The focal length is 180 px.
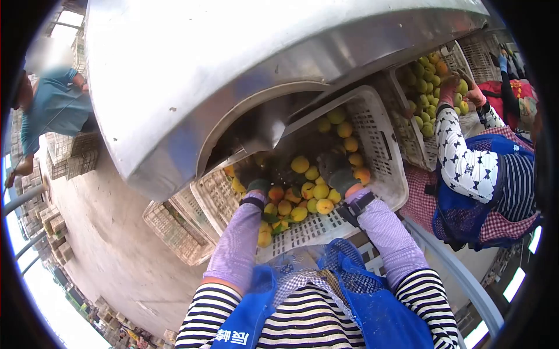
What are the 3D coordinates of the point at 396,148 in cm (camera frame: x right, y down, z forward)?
(32.1, -6.4, 38.9)

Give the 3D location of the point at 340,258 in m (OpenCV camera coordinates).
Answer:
(0.147, 0.195, 0.354)

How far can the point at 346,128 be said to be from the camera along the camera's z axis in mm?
593

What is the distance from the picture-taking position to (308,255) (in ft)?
1.228

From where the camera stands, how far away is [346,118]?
57.5 centimetres

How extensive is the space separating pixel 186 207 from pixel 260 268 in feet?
2.665

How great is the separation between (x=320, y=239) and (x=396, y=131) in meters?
0.441

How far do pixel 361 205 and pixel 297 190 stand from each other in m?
0.311

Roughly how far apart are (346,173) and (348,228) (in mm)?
170

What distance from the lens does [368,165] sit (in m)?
0.600

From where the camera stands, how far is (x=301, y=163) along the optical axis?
62.8cm

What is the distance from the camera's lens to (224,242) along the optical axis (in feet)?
1.051

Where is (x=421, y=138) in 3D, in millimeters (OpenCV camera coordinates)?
(417, -100, 377)

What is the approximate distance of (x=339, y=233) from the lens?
460mm

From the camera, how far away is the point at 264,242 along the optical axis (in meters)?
0.580

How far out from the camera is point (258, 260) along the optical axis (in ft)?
1.729
